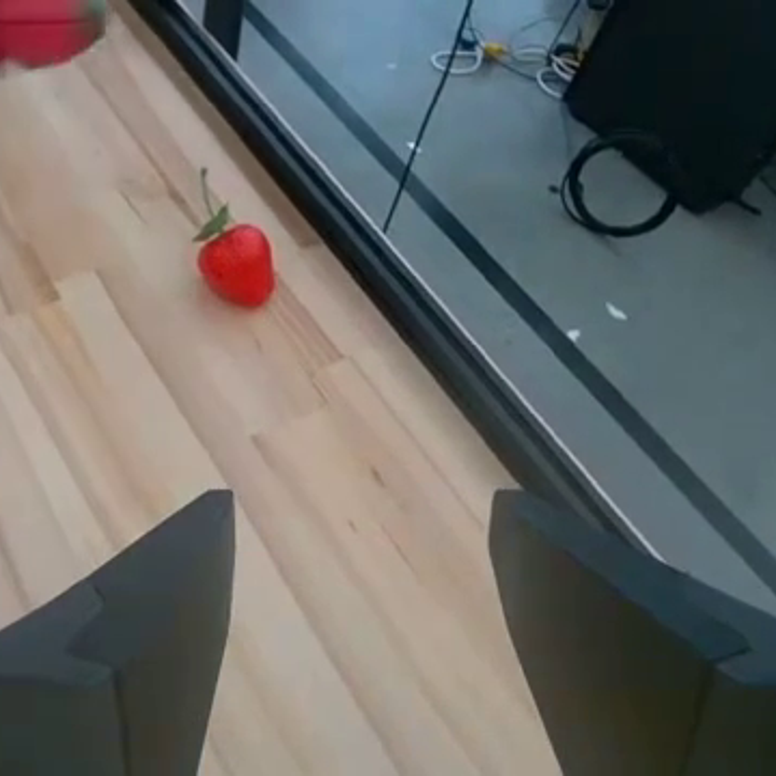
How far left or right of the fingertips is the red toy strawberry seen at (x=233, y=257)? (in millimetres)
48 millimeters to the left
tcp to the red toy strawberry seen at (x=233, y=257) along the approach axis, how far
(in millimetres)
262 millimeters
